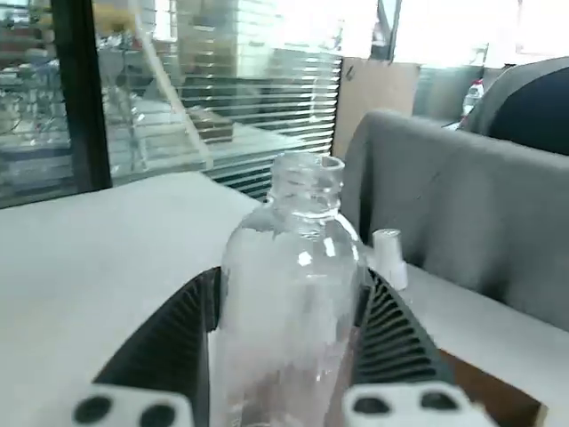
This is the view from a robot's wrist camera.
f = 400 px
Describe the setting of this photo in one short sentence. It is an indoor room with a white tabletop, a grey partition and windows with horizontal blinds.
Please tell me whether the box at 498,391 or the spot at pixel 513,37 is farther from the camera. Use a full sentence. Seen from the camera, of the box at 498,391 and the spot at pixel 513,37 the further one is the spot at pixel 513,37.
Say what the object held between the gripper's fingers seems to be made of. Clear plastic or glass
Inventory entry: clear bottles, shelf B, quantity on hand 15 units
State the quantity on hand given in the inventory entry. The quantity on hand is 15 units.
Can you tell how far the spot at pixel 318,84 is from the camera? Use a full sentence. Measured from the camera, the spot at pixel 318,84 is 1.153 m away.
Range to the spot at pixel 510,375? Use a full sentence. The range from the camera to the spot at pixel 510,375 is 0.370 m.
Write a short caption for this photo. Gripper holding a clear, uncapped bottle
